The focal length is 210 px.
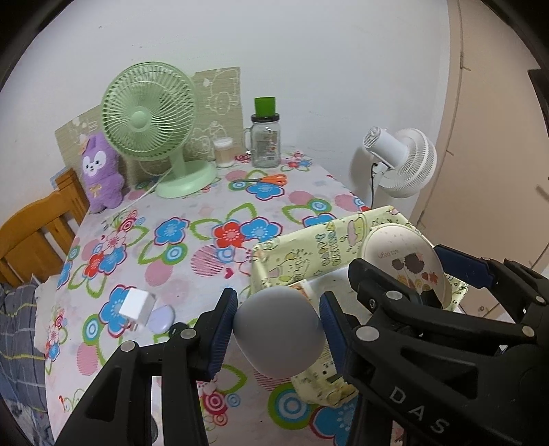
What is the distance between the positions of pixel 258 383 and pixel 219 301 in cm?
15.3

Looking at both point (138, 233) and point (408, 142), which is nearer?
point (138, 233)

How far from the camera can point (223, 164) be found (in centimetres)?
54.6

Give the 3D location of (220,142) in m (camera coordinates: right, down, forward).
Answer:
(-0.151, -0.260, 0.508)

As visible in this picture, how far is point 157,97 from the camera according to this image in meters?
0.260

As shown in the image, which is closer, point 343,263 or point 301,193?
point 343,263

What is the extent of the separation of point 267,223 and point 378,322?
31.6cm

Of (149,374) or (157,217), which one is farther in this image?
(157,217)

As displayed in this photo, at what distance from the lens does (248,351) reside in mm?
98

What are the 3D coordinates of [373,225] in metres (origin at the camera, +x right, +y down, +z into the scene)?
(0.123, -0.018, 0.251)

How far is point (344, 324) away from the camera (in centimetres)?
7.9

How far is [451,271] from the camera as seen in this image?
0.371 feet

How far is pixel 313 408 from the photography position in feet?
0.549

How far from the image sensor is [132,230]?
374mm

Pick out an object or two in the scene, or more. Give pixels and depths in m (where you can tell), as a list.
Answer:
- green desk fan [150,116]: 0.278 m
- small cup [223,151]: 0.519 m
- yellow patterned fabric bin [308,247]: 0.226 m
- purple plush toy [100,171]
- white cube [136,305]: 0.229 m
- wooden chair [34,230]

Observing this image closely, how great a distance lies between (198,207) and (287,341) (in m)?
0.381

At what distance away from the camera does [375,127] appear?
594 millimetres

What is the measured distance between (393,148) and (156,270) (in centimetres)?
74.4
